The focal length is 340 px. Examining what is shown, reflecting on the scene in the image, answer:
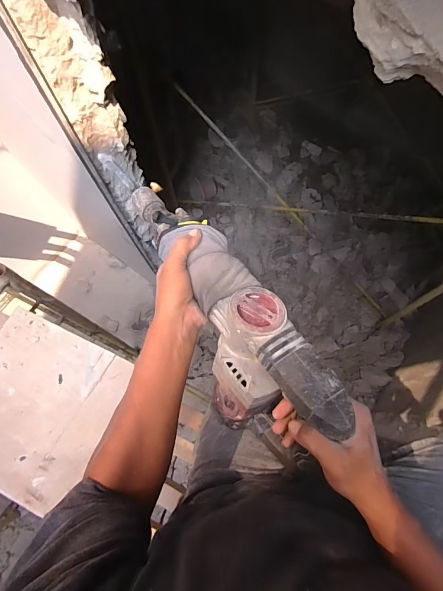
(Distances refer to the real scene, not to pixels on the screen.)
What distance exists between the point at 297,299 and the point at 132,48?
203.4cm

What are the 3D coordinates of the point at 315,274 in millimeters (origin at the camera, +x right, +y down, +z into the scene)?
(756, -168, 2683)

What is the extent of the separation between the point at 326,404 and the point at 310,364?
0.044m

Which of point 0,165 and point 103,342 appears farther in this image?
point 0,165

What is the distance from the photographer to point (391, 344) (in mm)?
2449

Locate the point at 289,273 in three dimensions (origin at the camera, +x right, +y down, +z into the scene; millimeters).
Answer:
(547, -178, 2681)

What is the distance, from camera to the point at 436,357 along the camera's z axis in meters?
1.890

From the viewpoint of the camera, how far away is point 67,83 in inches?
33.33

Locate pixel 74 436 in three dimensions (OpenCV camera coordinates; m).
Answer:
(-0.300, 0.288, 0.683)

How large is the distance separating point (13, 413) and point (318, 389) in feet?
2.134

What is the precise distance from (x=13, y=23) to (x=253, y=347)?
81.4 centimetres

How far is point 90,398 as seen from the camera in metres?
0.705

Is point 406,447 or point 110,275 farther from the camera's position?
point 110,275

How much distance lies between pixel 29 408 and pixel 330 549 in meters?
0.628

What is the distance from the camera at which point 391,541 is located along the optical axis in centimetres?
34.7

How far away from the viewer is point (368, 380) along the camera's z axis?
92.63 inches

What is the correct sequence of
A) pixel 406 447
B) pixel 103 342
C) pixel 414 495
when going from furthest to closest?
pixel 103 342
pixel 406 447
pixel 414 495

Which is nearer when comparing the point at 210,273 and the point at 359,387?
the point at 210,273

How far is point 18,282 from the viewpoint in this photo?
918 mm

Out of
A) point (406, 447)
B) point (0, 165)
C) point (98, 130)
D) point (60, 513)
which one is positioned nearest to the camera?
point (60, 513)

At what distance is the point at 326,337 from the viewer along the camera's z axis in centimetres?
249.4

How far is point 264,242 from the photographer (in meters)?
2.909

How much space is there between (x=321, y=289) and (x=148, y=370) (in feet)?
7.822
